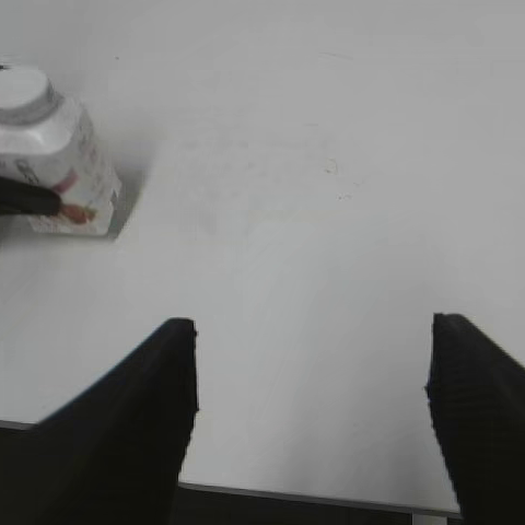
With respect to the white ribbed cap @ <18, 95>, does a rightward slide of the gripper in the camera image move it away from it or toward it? Away from it
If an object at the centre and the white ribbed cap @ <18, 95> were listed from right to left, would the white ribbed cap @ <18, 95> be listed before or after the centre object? After
